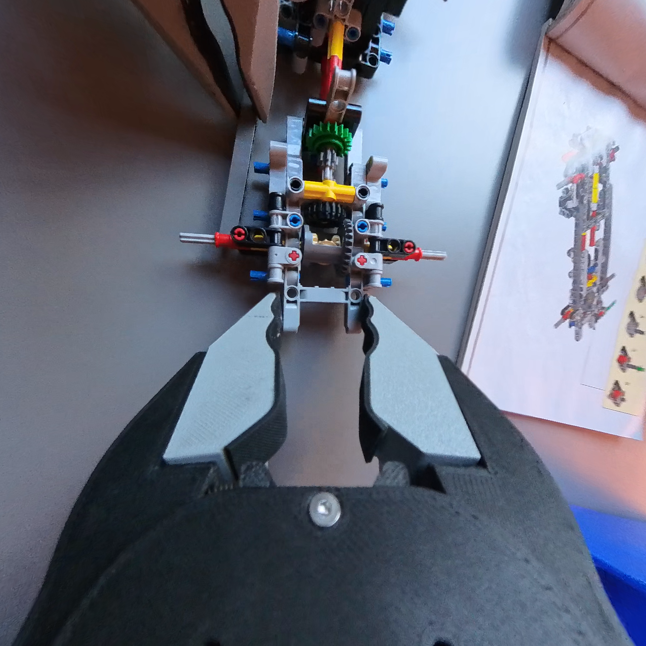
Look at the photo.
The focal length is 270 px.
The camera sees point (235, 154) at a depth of 13.8 cm.
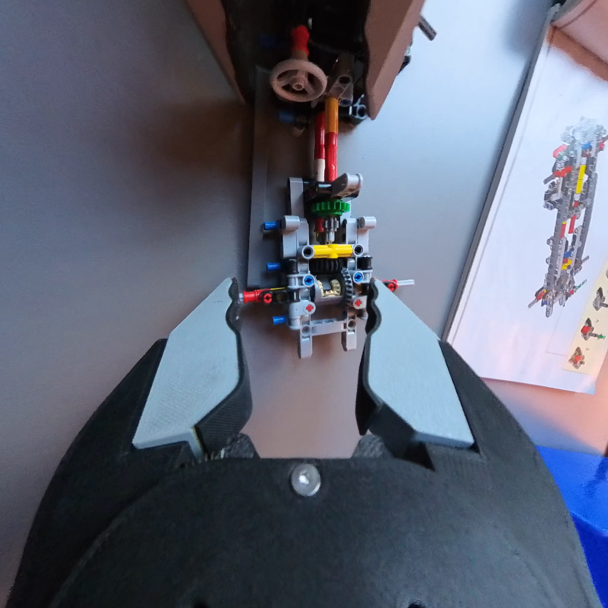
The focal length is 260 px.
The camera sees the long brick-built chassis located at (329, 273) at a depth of 15.7 cm.
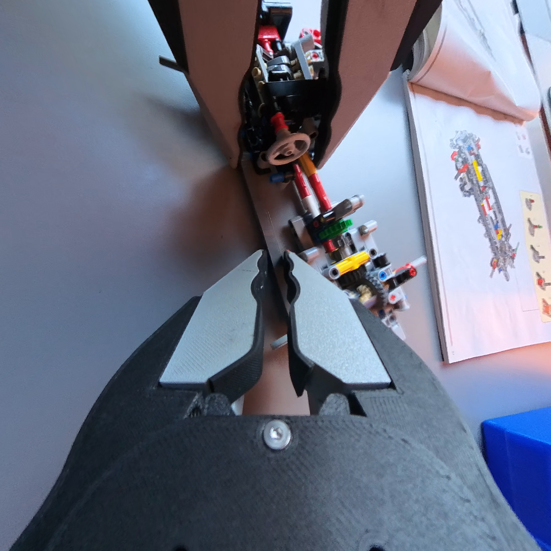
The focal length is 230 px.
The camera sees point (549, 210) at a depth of 28.5 cm.
